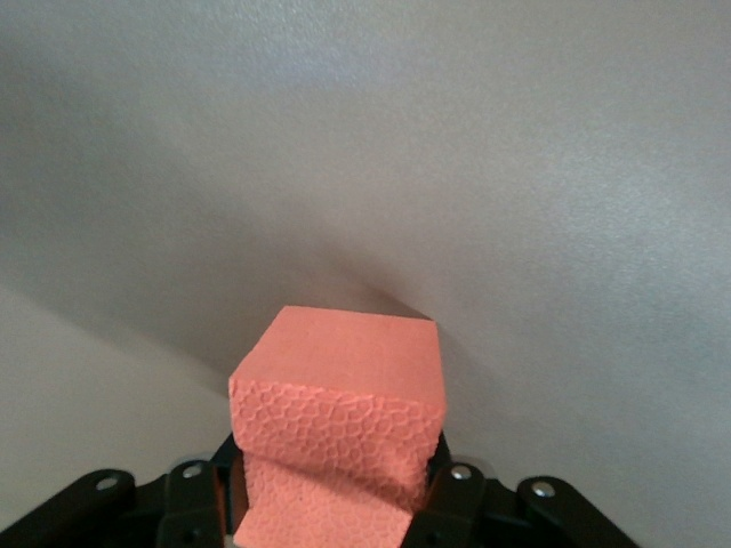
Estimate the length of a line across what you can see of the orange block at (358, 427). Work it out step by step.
Physical span ≈ 5.7 cm
Opposite edges: (233, 427), (441, 427)
Apparent span = 441 - 233 = 208 px
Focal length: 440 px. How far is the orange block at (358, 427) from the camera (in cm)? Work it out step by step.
Depth = focal length × physical span / apparent span = 440 × 5.7 / 208 = 12.1 cm
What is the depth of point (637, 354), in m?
0.171
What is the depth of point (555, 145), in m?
0.150
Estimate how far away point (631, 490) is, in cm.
19.1
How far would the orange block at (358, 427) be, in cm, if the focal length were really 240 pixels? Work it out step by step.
Depth = focal length × physical span / apparent span = 240 × 5.7 / 208 = 6.6 cm
